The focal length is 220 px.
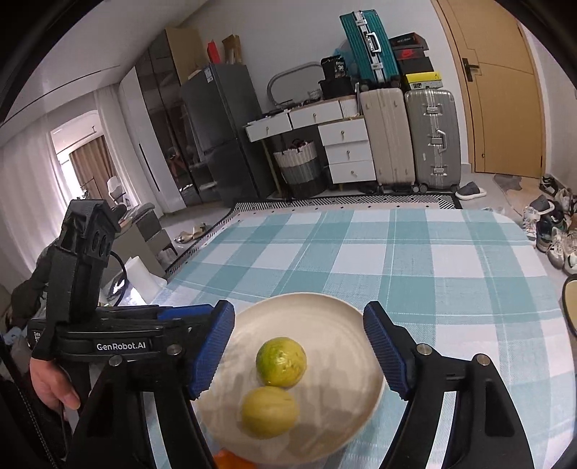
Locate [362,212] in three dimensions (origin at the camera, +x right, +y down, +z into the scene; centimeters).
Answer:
(14.1, -8.2, 47.1)

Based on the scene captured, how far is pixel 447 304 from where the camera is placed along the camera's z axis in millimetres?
226

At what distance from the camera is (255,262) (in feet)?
1.383

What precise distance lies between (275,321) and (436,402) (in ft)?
0.810

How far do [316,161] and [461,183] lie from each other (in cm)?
133.4

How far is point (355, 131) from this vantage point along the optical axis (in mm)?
1504

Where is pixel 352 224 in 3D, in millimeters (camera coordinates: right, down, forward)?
(110, -51, 441)

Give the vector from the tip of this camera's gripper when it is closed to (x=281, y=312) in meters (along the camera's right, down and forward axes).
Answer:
(-0.024, 0.046, 0.155)

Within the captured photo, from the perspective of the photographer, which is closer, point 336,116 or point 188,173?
point 336,116

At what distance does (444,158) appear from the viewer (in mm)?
1275

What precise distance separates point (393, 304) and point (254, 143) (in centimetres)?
220.8

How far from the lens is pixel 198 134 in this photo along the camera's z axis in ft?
6.773

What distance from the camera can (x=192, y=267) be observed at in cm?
48.6

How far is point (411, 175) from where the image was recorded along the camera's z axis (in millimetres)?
1507

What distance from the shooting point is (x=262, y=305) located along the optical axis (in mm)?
284

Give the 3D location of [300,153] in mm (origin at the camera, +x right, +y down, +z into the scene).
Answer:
(19, -832, 1793)

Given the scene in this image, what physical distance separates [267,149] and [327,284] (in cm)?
200.9

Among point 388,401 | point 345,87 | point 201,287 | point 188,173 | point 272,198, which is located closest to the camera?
point 388,401

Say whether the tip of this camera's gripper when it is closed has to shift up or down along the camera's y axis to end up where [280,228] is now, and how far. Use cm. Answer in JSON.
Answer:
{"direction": "up", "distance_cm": 8.6}

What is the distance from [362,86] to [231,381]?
180.6 cm

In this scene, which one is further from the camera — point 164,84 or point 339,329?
point 164,84

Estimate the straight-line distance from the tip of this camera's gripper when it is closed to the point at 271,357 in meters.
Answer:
0.107

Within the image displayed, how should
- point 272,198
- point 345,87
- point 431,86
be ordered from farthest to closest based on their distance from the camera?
point 272,198 → point 345,87 → point 431,86

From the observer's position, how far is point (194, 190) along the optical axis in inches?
114.18

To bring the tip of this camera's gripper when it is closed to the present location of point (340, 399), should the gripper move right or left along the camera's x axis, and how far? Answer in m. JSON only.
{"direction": "right", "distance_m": 0.040}

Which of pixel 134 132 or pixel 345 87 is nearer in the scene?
pixel 345 87

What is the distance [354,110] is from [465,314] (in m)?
1.678
